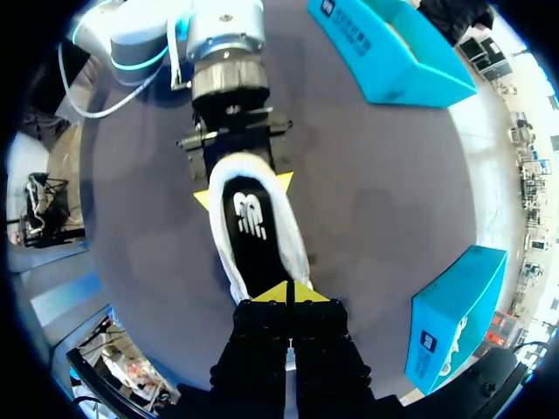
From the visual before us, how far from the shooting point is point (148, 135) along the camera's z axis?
0.221 meters

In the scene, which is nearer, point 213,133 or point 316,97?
point 213,133

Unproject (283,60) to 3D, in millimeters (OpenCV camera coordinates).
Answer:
(-16, -284, 251)

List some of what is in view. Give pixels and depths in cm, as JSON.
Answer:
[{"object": "black insole", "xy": [253, 236], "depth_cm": 21.6}]

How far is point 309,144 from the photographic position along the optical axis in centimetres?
26.3

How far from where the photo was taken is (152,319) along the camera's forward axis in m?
0.232

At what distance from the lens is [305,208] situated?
0.266 meters

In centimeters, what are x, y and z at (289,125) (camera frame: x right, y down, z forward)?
(-0.3, -10.1, 19.0)

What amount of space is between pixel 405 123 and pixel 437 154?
11.1cm

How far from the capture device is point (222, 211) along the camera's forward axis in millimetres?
178

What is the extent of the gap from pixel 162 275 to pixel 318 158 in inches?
12.39

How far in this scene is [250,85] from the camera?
0.343ft

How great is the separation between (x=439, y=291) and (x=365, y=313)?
17.9 cm

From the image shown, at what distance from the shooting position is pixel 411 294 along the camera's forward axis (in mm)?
307

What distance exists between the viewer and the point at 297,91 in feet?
0.844

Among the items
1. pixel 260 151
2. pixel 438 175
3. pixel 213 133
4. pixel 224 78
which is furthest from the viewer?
pixel 438 175

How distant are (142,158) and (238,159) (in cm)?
22.9

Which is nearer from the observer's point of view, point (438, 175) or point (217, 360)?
point (217, 360)
